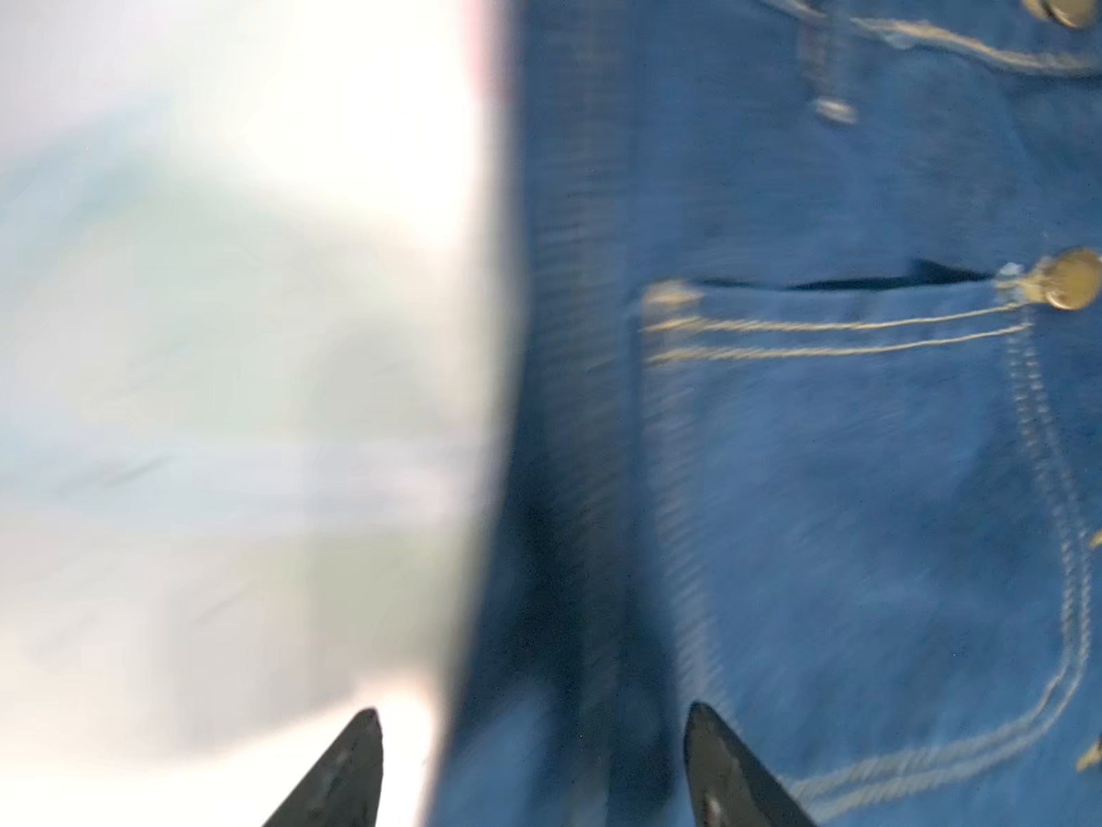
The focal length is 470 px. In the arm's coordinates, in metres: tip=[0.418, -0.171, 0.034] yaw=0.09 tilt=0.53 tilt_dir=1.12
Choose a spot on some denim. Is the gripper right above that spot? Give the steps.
Denim: pixel (833, 450)
Spot straight below the gripper: (502, 669)
Error right in the image: about 0.082 m
Error up in the image: about 0.051 m
Image right, in the arm's axes = (cos(yaw), sin(yaw)) = (cos(0.09), sin(0.09)) = (0.996, 0.090)
Image up, in the arm's axes = (-sin(yaw), cos(yaw)) = (-0.090, 0.996)
Move = error right * image right + error up * image up = 0.082 * (0.996, 0.090) + 0.051 * (-0.090, 0.996) = (0.077, 0.058) m
Goal = tip + move = (0.418, -0.171) + (0.077, 0.058) = (0.495, -0.113) m
Distance to move = sqrt(0.077^2 + 0.058^2) = 0.096 m
Lined up (within 0.02 m)? 0.096 >= 0.02, so no
